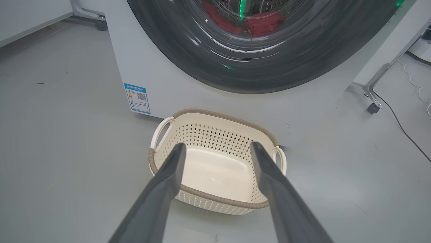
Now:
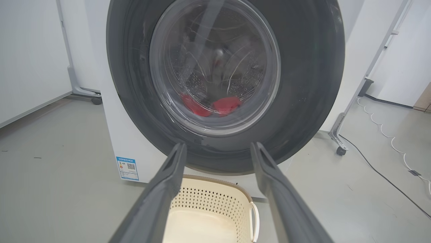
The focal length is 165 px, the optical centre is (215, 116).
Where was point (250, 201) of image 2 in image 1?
[275, 145]
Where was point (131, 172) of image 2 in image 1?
[141, 103]
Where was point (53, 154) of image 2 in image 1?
[57, 80]
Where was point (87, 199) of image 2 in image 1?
[94, 128]
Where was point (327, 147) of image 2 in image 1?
[358, 103]
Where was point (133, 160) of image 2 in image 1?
[143, 89]
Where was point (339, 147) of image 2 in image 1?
[372, 104]
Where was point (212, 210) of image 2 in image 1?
[228, 151]
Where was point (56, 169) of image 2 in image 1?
[60, 96]
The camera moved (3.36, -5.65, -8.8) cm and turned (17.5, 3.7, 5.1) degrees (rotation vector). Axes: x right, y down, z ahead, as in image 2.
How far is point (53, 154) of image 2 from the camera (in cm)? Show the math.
Match in image 1: (57, 80)
Lens distortion: too large to triangulate
Estimated depth ~ 62.6 cm
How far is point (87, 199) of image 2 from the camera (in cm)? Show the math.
Match in image 1: (94, 128)
Lens distortion: too large to triangulate
Estimated depth ~ 50.2 cm
